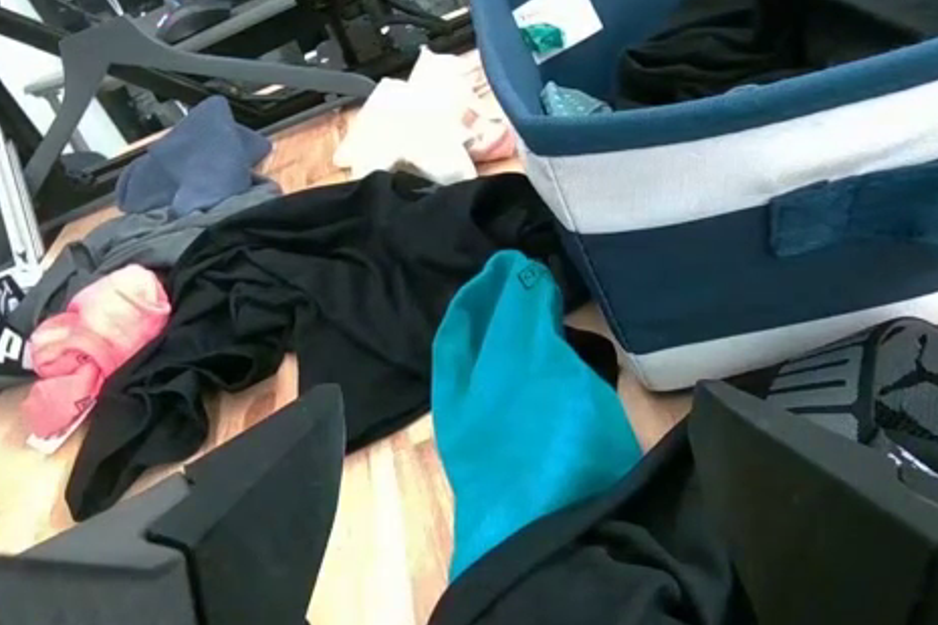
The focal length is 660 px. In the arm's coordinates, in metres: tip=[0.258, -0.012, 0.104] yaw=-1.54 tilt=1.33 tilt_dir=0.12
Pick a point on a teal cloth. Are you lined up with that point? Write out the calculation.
Teal cloth: pixel (513, 416)
Going straight down, the gripper lands at: (620, 618)
Offset right in the picture ~ -0.024 m
Offset up in the picture ~ 0.083 m
Picture right, in the arm's axes = (cos(yaw), sin(yaw)) = (cos(-1.54), sin(-1.54)) = (0.031, -1.000)
Picture up, in the arm's axes = (-sin(yaw), cos(yaw)) = (1.000, 0.031)
Move = offset right * picture right + offset up * picture up = -0.024 * (0.031, -1.000) + 0.083 * (1.000, 0.031) = (0.082, 0.027) m
Goal = tip + move = (0.258, -0.012) + (0.082, 0.027) = (0.340, 0.015) m
Length of the move = sqrt(0.082**2 + 0.027**2) = 0.086 m
Lined up (within 0.02 m)? 0.086 >= 0.02, so no
